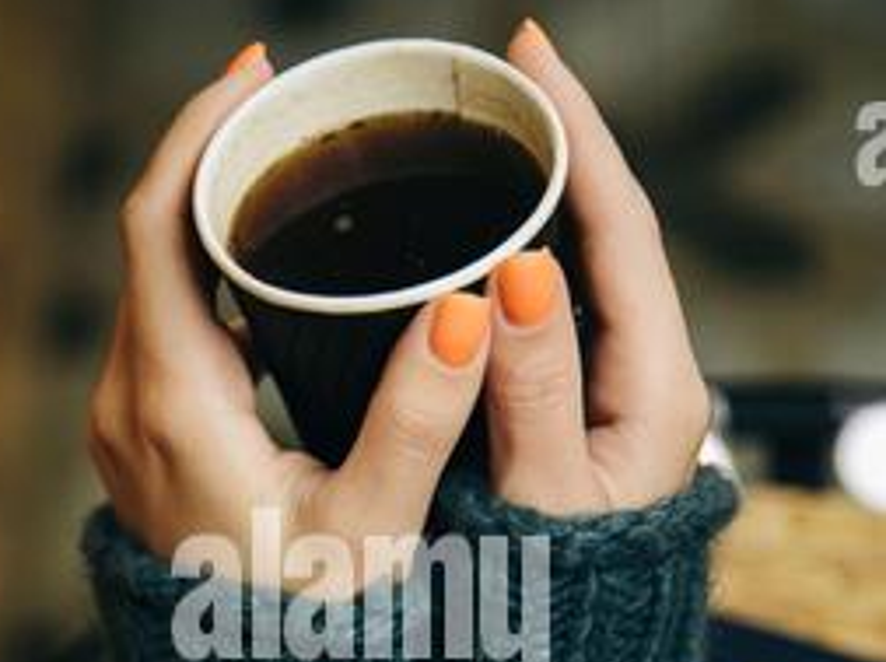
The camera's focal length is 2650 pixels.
The camera sees the paper coffee cup seen at x=302, y=113 at a depth of 58.5 cm.
The width across the paper coffee cup seen at x=302, y=113 works out to 8.2 cm.
